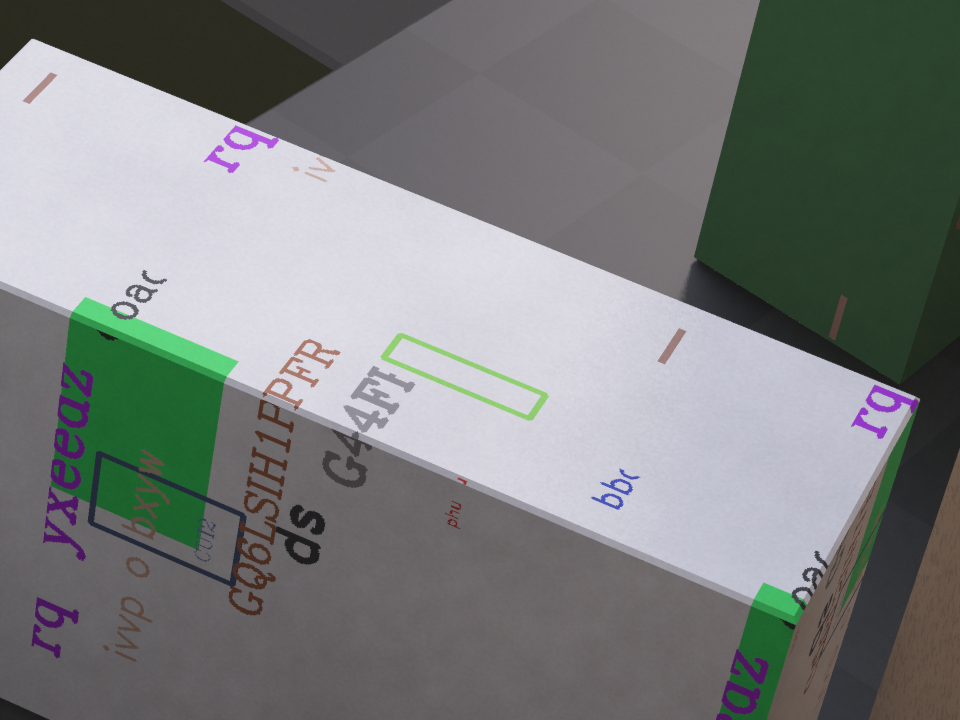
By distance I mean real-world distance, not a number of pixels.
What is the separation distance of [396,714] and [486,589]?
0.037 meters

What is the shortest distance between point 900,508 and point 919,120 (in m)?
0.077

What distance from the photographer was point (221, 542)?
59.1cm

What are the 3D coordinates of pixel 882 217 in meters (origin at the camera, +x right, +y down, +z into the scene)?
(0.081, -0.029, 0.723)

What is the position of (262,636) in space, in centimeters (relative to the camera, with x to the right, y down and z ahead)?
(-3.6, 4.6, 60.0)

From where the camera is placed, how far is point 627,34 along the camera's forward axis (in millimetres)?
820

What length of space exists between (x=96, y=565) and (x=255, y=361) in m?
0.055

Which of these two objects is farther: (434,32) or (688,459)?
(434,32)

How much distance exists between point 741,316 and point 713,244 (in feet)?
0.056

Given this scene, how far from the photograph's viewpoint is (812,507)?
56.9cm

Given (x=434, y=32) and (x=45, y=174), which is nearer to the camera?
(x=45, y=174)

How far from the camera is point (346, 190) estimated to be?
0.611m

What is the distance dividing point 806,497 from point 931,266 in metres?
0.160

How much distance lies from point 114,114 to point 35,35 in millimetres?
1558

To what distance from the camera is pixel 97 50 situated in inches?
83.59

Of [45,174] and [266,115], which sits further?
[266,115]

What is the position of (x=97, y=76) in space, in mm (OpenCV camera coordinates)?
(-66, -49, 623)

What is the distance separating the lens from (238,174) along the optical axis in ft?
1.999

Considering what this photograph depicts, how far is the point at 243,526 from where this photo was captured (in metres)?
0.587

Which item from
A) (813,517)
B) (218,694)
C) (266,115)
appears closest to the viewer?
(813,517)

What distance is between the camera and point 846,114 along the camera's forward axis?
0.717 metres

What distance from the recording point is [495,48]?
2.649 ft

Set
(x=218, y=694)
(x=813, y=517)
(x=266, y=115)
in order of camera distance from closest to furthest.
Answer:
1. (x=813, y=517)
2. (x=218, y=694)
3. (x=266, y=115)
